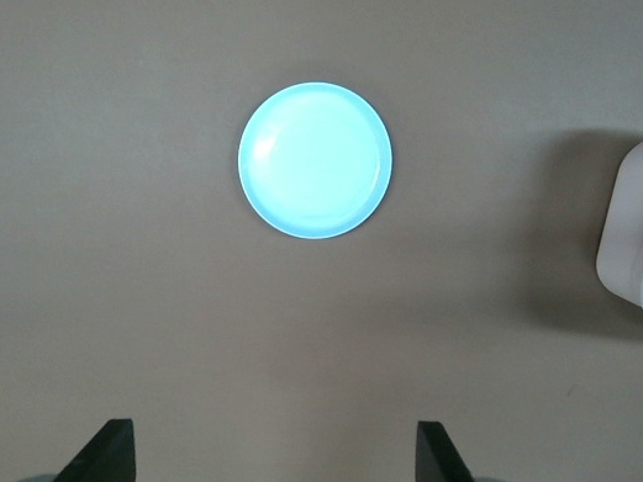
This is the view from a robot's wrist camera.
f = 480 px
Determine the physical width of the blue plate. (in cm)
18.5
